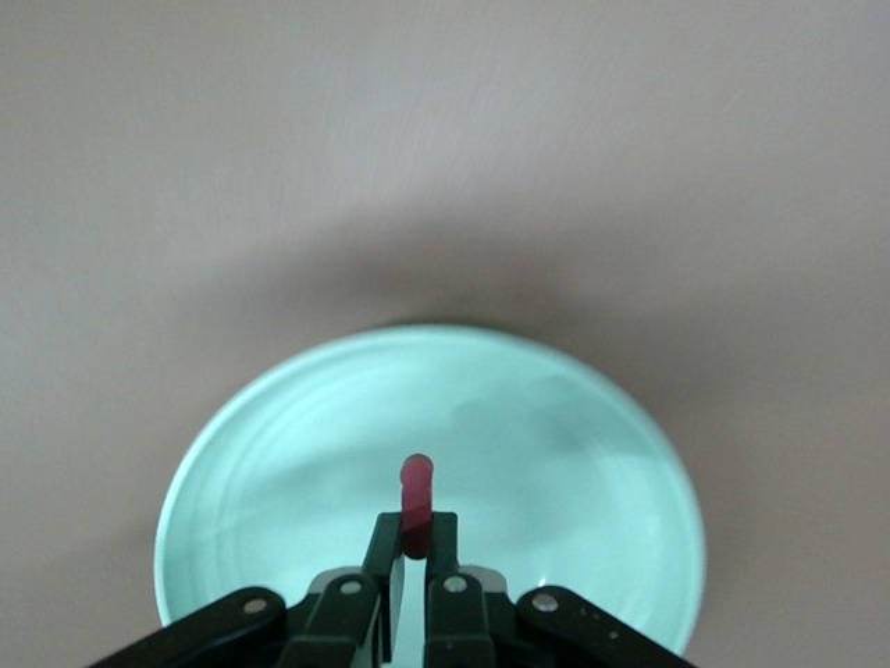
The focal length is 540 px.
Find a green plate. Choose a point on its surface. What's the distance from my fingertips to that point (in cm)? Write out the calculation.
Where the fingertips would meet: at (415, 543), depth ≈ 16.4 cm
Green plate: at (570, 493), depth ≈ 20.4 cm
Forward = object depth − fingertip depth = 20.4 − 16.4 = 4.0 cm
Right of the fingertips ≈ 5.6 cm
Down from the fingertips ≈ -0.4 cm
Distance = √(forward² + right² + down²) = √(4.0² + 5.6² + (-0.4)²) = 6.9 cm
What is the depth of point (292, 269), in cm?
19.1
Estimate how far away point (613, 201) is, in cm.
19.0
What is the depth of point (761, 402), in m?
0.210
